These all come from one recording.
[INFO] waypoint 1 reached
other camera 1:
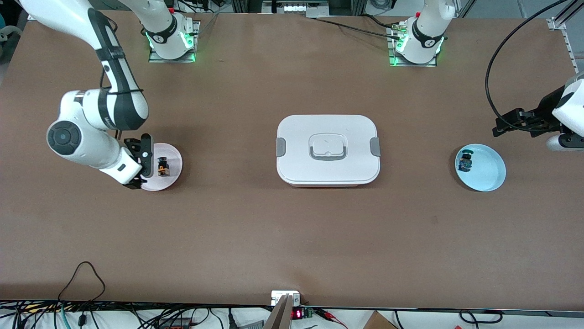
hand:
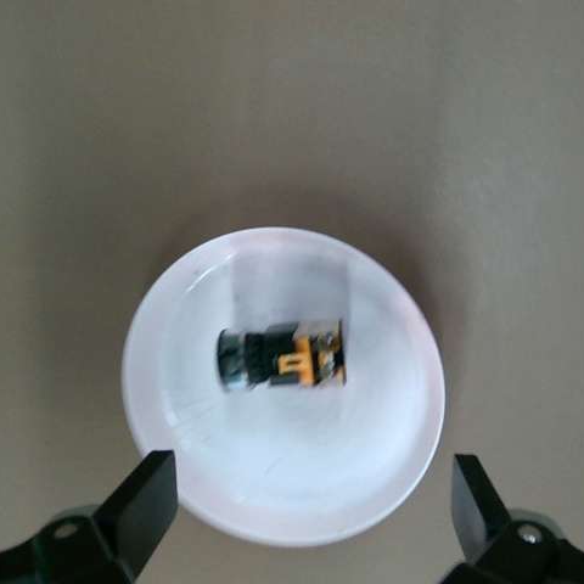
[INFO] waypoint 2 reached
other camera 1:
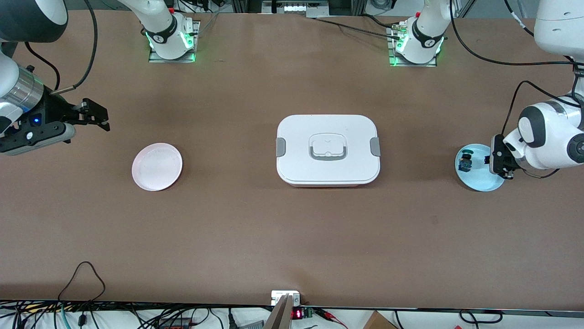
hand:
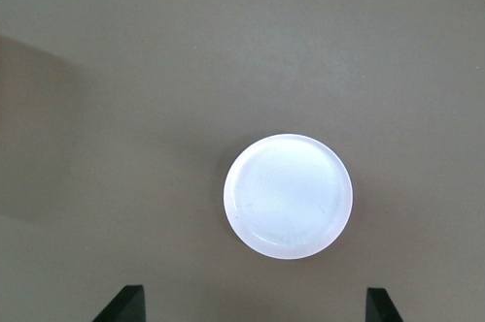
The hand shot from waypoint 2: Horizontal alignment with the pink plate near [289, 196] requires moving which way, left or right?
I'm going with right.
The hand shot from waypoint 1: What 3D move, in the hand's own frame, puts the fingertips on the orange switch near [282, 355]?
23 mm left, 19 mm up and 80 mm forward in the hand's frame.
